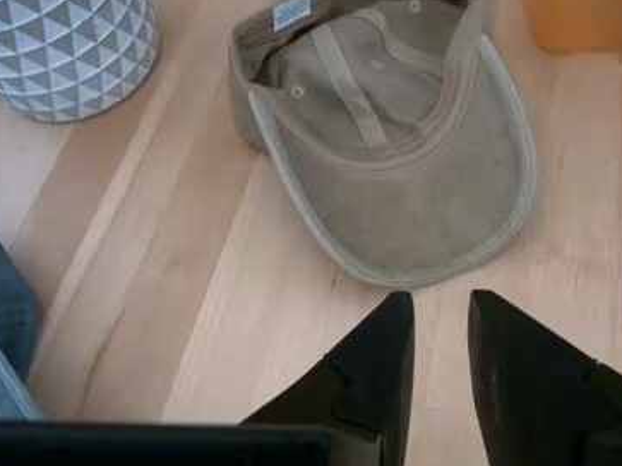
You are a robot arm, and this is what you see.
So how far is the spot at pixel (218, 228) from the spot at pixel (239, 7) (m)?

Approx. 0.195 meters.

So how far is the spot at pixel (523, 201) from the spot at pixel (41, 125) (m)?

Approx. 0.346 meters.

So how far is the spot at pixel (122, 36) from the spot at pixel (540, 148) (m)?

Approx. 0.291 meters.

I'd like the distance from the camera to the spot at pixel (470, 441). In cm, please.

Approx. 28.8 centimeters.

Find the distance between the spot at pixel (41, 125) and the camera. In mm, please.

Approx. 429 millimeters.

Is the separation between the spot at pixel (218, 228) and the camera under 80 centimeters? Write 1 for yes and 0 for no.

1

